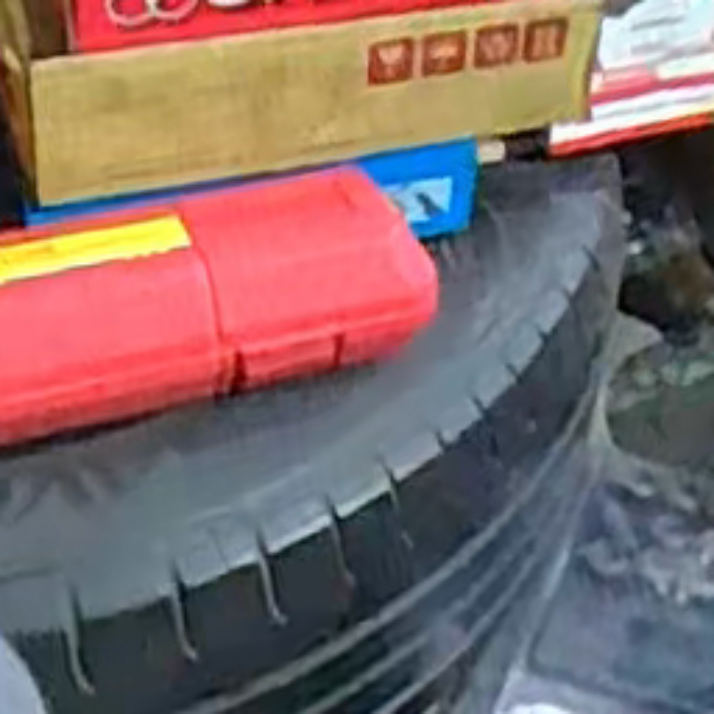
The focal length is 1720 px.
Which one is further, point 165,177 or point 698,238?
point 698,238

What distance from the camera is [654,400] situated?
94.9cm

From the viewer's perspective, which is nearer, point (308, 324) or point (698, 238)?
point (308, 324)

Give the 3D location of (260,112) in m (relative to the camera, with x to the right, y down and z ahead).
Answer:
(-0.035, -0.089, 0.624)

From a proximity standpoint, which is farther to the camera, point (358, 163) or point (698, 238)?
point (698, 238)

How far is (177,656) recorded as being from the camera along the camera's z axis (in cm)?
60.9

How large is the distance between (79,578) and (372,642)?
0.129 metres

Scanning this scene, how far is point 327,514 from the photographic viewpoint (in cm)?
61.6

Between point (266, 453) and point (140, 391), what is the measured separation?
0.051 meters

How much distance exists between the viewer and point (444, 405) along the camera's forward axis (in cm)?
65.6

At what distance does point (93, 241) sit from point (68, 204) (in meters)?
0.025

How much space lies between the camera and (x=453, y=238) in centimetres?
71.2

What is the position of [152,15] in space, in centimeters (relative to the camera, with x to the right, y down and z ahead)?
(-7.1, -11.8, 59.1)

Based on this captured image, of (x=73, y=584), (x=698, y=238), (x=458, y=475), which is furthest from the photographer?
(x=698, y=238)

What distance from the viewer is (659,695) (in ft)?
2.528

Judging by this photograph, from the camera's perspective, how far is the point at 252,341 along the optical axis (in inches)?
23.67

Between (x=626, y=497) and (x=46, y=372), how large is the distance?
1.145 feet

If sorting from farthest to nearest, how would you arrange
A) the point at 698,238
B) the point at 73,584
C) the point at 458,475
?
the point at 698,238
the point at 458,475
the point at 73,584

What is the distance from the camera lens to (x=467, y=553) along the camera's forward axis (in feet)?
2.244

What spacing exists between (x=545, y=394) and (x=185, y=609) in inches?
7.01

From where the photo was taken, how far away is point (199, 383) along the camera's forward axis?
608mm

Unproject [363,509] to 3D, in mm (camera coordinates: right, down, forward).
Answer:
(3, 54, 625)

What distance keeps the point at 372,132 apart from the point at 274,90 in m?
0.047
